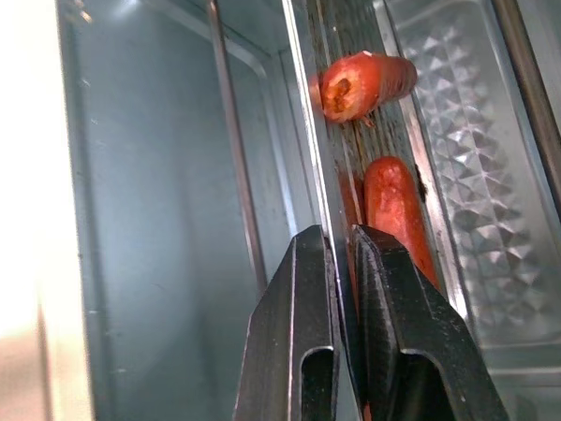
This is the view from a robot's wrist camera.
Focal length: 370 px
Between point (x=347, y=365) and the tray near (x=318, y=131), the more distant from the lens is the tray near (x=318, y=131).
Point (x=359, y=345) sits 7.5 centimetres from the camera.
In the comparison between point (x=345, y=133) and point (x=350, y=345), the closer to the camera is point (x=350, y=345).
The 3D distance between the tray near (x=318, y=131) and point (x=359, y=345) comes to 5.4 centimetres.
